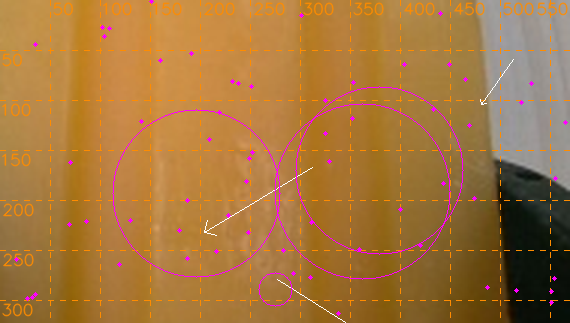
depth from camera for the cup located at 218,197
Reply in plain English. Around 7.7 centimetres.
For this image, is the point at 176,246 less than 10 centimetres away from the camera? Yes.
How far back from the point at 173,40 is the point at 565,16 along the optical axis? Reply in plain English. Estimated 16.2 centimetres.
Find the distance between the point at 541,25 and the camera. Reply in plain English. It's about 23.8 centimetres away.
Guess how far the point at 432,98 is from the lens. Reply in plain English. Approximately 8.7 centimetres.
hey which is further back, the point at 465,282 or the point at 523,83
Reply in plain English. Farther: the point at 523,83
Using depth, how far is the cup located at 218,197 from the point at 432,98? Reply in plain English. roughly 3.0 centimetres
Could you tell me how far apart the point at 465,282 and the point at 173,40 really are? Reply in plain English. About 4.5 centimetres.
